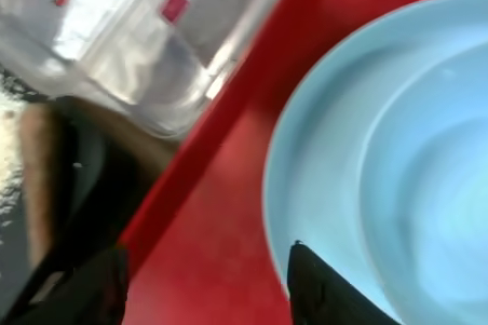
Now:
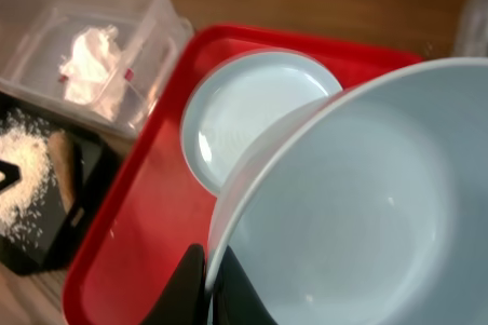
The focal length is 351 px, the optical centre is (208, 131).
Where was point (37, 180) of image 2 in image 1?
[2, 178]
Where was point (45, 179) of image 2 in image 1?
[16, 180]
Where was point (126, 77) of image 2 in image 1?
[168, 10]
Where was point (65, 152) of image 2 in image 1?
[43, 146]
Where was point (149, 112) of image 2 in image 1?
[213, 93]
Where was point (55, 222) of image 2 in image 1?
[20, 268]
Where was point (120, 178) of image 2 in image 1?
[136, 227]
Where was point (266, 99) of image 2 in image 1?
out of view
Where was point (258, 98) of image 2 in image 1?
out of view
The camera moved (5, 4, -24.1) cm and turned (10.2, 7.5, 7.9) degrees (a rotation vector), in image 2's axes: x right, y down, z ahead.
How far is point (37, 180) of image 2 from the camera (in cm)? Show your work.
Match in image 1: (2, 178)
Lens distortion: small
With the camera's turn undone = (2, 178) rotated by (-10.2, -7.5, -7.9) degrees = (-64, 288)
Parallax in y = 288 - 180 = 108 px
Pixels from centre = 288 - 131 = 157 px
Depth = (focal length * move down - pixels from centre * move ahead) / parallax = (351 * 4 - 157 * (-24.1)) / 108 = (1404 - (-3783.7)) / 108 = 5187.7 / 108 = 48.0 cm
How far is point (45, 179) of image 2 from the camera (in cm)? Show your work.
Match in image 1: (16, 180)
Lens distortion: small
With the camera's turn undone = (16, 180) rotated by (-10.2, -7.5, -7.9) degrees = (-46, 287)
Parallax in y = 287 - 179 = 108 px
Pixels from centre = 287 - 131 = 156 px
Depth = (focal length * move down - pixels from centre * move ahead) / parallax = (351 * 4 - 156 * (-24.1)) / 108 = (1404 - (-3759.6)) / 108 = 5163.6 / 108 = 47.8 cm
